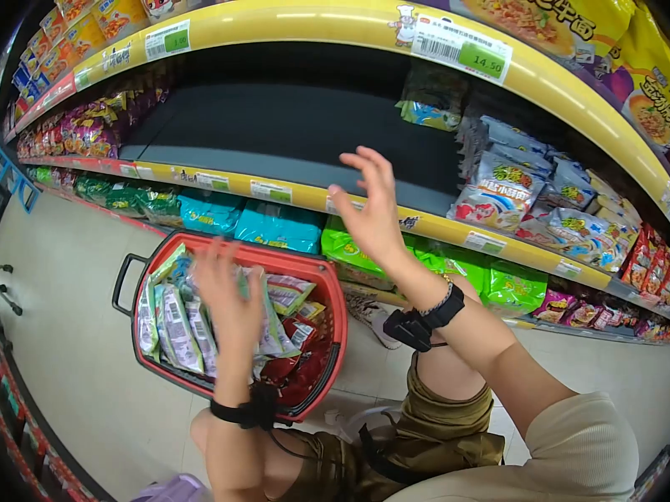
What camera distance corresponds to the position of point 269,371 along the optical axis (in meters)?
0.453

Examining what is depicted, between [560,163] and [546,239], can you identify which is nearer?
[560,163]

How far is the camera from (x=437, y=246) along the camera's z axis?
1.802 feet

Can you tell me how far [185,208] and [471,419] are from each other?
79.8cm

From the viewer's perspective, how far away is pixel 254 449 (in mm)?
261

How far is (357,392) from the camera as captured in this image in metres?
0.699

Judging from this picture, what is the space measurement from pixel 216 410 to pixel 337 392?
0.508m

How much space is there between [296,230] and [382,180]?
12.13 inches

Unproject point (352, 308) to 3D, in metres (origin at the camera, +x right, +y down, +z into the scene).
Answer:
(0.054, 0.177, 0.773)

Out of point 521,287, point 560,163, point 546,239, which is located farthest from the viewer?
point 521,287

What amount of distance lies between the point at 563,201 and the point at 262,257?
1.879 feet

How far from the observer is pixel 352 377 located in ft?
2.359

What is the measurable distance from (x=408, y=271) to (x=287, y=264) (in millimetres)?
280

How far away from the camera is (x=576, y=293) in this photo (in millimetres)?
541

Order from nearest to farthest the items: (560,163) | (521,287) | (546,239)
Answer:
(560,163)
(546,239)
(521,287)

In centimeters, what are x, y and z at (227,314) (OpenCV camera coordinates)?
(-13.2, 7.7, 29.1)

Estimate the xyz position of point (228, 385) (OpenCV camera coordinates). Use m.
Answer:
(-0.130, 0.164, 0.264)

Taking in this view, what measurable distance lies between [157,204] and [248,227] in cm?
31.5

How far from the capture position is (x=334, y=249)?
1.779 ft

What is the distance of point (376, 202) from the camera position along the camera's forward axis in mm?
287

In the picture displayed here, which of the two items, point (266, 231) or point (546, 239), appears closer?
point (546, 239)

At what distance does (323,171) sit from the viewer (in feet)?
1.343
